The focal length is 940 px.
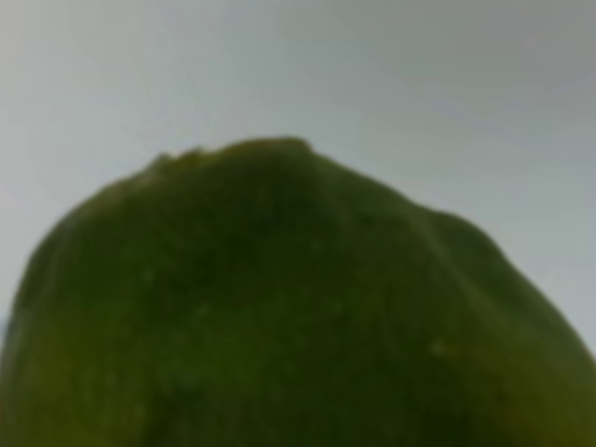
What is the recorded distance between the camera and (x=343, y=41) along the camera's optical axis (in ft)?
0.65

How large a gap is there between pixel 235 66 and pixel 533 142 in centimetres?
6.6

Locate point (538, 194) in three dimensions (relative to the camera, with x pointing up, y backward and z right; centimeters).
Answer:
(0.6, -20.5, 5.2)

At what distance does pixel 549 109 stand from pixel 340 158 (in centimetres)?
4.6

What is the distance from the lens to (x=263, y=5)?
196mm

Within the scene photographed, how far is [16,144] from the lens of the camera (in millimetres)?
213

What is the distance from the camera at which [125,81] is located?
0.673ft

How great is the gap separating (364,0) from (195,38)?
36 mm

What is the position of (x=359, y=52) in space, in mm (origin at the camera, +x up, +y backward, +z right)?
(36, -198, 13)

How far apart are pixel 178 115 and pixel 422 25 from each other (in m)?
0.06

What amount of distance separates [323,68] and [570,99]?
5.2 centimetres

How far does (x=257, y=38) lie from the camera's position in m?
0.20

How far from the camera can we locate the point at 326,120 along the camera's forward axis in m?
0.20

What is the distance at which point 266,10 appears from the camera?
7.74 inches

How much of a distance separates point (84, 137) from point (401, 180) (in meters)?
0.07

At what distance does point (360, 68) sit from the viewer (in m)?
0.20

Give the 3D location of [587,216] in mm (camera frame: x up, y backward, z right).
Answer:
(2, -206, 63)

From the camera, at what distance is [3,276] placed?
22.6cm
